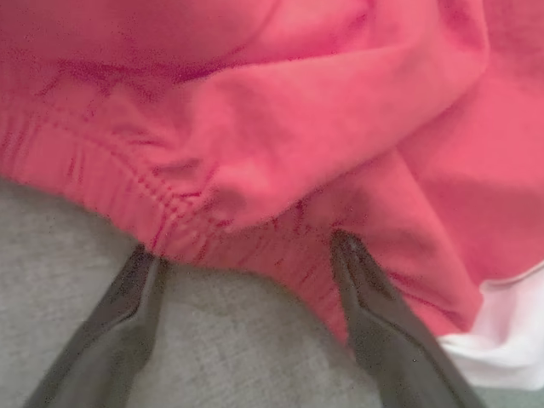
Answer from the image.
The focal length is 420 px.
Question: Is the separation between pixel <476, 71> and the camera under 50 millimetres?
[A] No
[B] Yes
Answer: [A]

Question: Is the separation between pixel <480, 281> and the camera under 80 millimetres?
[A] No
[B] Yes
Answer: [A]

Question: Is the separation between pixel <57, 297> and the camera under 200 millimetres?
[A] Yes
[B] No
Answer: [A]

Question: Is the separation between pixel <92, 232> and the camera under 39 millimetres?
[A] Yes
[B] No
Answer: [B]

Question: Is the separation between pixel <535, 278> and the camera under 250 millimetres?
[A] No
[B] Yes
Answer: [B]

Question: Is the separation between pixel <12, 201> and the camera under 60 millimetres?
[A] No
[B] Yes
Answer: [A]

